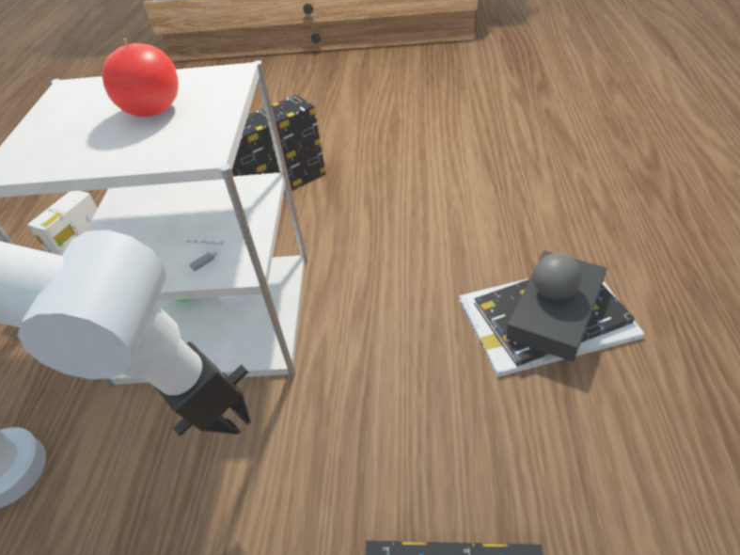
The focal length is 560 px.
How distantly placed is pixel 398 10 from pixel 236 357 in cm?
107.7

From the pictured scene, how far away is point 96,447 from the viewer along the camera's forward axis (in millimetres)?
778

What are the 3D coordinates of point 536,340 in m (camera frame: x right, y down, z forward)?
(0.233, 0.089, 0.784)

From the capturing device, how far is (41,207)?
3.934 feet

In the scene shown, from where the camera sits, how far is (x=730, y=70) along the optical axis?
134.1 centimetres

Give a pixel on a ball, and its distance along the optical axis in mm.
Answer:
[557,277], 768 mm

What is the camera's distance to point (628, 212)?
101.8cm

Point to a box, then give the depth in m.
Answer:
(557,317), 0.790 m

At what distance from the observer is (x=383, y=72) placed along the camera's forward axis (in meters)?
1.495

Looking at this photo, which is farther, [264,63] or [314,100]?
[264,63]

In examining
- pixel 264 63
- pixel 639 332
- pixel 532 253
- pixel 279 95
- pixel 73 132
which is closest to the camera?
pixel 73 132

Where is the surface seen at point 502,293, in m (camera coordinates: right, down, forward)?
(0.207, 0.026, 0.876)

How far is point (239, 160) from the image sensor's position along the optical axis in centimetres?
104.1

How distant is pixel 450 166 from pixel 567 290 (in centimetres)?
48.0

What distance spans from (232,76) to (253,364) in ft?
1.326

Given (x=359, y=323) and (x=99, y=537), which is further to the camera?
(x=359, y=323)

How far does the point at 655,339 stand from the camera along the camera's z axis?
0.819 m

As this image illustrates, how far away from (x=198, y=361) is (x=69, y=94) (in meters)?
0.439

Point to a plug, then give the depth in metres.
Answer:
(202, 261), 0.732 metres

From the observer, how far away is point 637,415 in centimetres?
73.7
